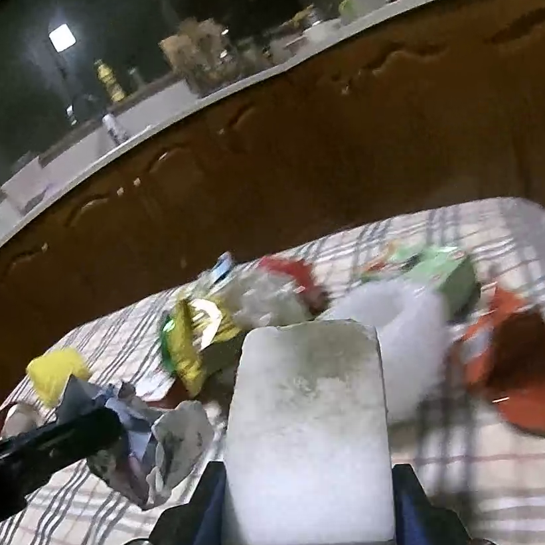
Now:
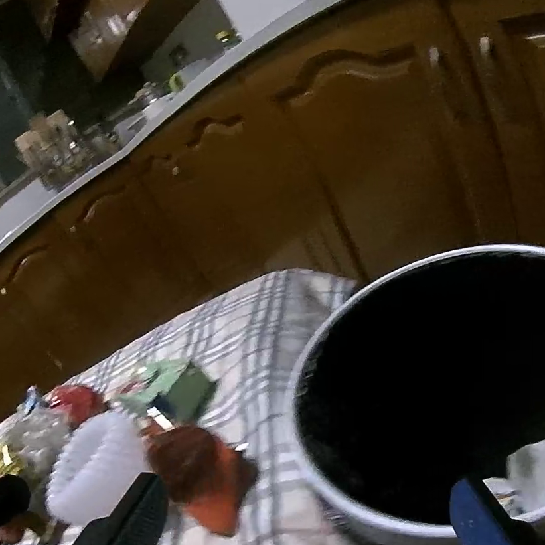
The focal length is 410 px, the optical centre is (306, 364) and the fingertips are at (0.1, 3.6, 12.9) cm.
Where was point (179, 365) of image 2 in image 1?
[454, 254]
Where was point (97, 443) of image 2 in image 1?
[393, 307]
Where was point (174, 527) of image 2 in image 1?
[465, 423]
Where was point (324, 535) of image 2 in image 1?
out of view
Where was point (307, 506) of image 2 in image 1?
out of view
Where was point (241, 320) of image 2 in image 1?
[499, 230]
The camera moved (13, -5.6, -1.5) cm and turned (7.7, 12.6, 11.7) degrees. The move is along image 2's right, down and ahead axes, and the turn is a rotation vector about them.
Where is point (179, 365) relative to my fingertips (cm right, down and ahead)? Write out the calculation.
In image 1: (454, 254)
Lens distortion: too large to triangulate
Estimated depth ≈ 31.7 cm
Right of the camera ≈ -10.2 cm
Down from the camera ≈ 0.1 cm
Offset = (right, down, depth) − fingertips = (-10.2, 0.1, 31.7) − (0.1, 3.6, 12.9) = (-10.3, -3.5, 18.8) cm
If I closed now, would that point be between the fingertips? no
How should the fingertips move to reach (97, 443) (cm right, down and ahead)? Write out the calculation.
In image 1: (393, 307)
Lens distortion: too large to triangulate
Estimated depth ≈ 24.5 cm
Right of the camera ≈ -14.0 cm
Down from the camera ≈ 5.3 cm
Offset = (right, down, depth) − fingertips = (-14.0, 5.3, 24.5) − (0.1, 3.6, 12.9) = (-14.1, 1.7, 11.6) cm
If I closed now, would that point be between the fingertips? no
